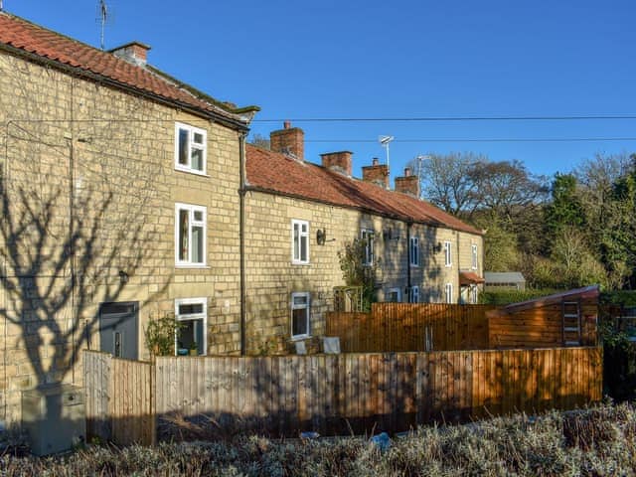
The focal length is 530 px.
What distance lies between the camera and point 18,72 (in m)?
10.2

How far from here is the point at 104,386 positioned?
32.5 ft

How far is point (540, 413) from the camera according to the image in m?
8.99

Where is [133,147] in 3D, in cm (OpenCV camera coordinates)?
(-428, -211, 1238)

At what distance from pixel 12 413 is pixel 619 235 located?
142 feet

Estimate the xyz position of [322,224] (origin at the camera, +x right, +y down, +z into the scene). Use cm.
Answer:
(16, -52, 1925)

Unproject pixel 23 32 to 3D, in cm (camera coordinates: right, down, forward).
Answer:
(-651, -456, 1178)

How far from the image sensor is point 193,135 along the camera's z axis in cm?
1411

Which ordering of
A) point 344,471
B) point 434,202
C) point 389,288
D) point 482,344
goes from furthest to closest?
point 434,202
point 389,288
point 482,344
point 344,471

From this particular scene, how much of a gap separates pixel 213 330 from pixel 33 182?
5.89 metres

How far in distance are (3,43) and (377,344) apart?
47.1ft

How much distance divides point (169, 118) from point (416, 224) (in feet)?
56.8

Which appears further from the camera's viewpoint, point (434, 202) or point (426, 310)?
point (434, 202)

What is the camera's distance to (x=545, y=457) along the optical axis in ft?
17.6

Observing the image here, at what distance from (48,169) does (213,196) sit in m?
4.62

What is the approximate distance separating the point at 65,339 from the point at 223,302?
4.63 metres

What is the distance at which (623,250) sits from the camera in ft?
137

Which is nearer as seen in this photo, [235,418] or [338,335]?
[235,418]

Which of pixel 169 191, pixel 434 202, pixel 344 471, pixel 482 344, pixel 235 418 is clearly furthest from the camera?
pixel 434 202

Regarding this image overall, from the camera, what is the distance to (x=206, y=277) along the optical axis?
553 inches

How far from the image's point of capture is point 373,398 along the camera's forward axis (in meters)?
9.60

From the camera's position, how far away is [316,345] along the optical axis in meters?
18.5
